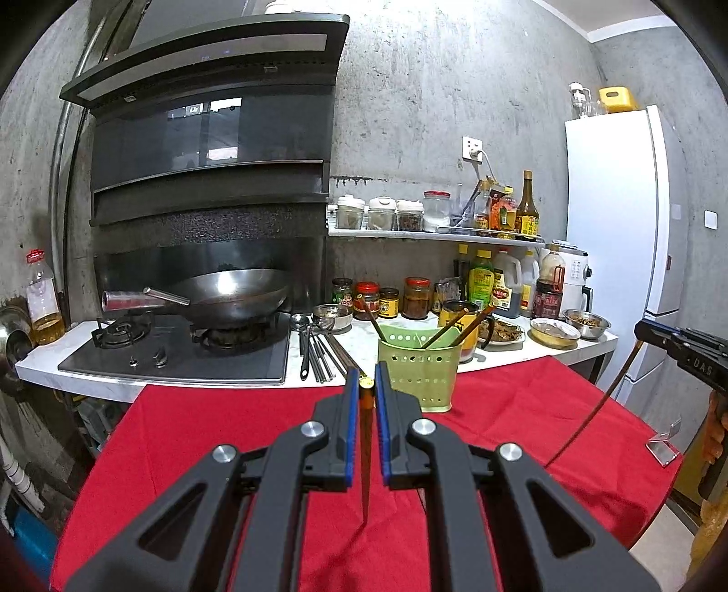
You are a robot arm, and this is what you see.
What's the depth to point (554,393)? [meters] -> approx. 0.485 meters
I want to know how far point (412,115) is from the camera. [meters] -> approx. 0.796 meters
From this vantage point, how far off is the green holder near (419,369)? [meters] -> approx. 0.438 meters
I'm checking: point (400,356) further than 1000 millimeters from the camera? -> no
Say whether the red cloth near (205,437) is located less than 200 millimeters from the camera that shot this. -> no
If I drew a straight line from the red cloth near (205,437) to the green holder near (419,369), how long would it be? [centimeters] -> approx. 36.4 centimeters
